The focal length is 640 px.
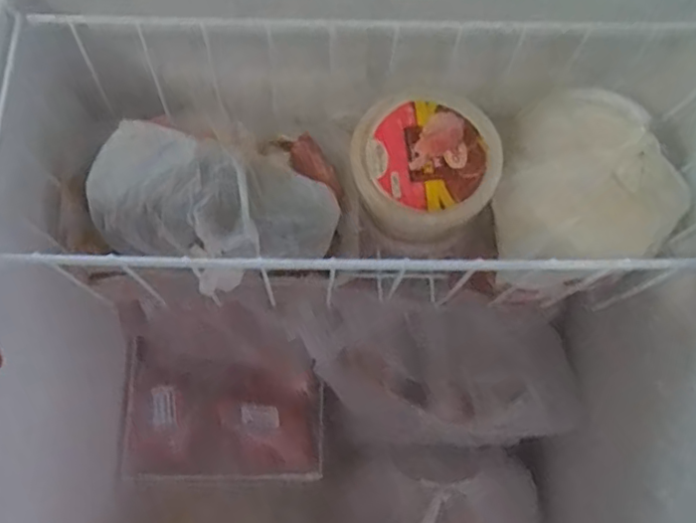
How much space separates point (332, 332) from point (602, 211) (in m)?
0.316

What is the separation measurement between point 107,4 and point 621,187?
0.411m

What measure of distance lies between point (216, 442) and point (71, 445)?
0.165 metres

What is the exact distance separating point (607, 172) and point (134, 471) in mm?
595

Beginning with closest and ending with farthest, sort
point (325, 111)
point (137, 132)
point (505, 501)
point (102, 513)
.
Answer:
point (137, 132), point (325, 111), point (102, 513), point (505, 501)

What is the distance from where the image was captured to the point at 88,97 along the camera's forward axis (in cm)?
53.2

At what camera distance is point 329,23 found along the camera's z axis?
0.512 metres

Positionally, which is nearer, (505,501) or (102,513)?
(102,513)

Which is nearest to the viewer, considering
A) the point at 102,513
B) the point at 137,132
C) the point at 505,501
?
the point at 137,132

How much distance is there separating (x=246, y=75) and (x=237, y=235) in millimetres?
191

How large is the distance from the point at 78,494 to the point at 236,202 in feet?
1.297

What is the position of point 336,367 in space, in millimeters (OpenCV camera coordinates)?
(-13, 117, 699)

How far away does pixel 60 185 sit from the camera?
52.5 cm

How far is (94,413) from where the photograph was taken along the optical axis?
724 millimetres

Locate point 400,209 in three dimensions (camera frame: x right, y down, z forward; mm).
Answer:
(40, -40, 492)

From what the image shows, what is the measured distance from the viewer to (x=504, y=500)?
783mm

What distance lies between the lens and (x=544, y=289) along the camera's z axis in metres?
0.542

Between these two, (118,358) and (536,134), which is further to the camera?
(118,358)

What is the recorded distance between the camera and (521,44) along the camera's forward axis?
0.529 m

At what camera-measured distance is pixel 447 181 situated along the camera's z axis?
497 mm

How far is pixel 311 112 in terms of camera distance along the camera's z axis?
625mm

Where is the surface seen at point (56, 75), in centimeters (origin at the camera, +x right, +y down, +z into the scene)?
(-23.2, -14.8, 49.9)

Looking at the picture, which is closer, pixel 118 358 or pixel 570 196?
pixel 570 196
